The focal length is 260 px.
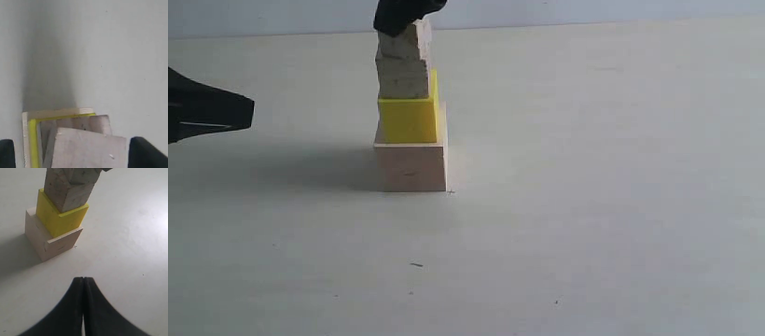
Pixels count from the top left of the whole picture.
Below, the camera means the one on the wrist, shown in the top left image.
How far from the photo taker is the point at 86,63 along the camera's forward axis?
38.4cm

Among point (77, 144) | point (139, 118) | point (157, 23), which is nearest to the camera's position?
point (77, 144)

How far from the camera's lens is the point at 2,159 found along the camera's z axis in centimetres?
9.8

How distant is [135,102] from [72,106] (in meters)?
0.094

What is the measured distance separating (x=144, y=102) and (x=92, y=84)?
82 mm

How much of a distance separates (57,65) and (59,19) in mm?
71

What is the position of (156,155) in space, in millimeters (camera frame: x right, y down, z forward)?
(27, 27, 99)

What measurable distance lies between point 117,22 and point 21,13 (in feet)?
0.482

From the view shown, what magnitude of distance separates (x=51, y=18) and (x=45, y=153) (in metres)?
0.272

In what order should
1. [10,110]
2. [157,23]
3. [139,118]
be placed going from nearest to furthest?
1. [10,110]
2. [139,118]
3. [157,23]

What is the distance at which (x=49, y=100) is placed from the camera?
36.2cm

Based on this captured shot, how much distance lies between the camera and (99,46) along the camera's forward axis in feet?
1.291

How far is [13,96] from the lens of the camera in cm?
35.3

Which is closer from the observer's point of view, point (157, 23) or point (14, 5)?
point (14, 5)

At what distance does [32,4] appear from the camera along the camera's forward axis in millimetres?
383

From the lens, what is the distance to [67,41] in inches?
15.14

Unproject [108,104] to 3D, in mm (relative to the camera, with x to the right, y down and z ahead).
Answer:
(36, 30, 380)

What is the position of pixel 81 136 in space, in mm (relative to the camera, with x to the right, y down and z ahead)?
(-1, 28, 138)

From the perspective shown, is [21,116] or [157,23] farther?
[157,23]

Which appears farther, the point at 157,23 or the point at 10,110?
the point at 157,23

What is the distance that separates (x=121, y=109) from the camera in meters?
0.382

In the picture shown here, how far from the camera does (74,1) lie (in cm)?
39.9

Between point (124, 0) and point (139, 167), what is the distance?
35.5 cm
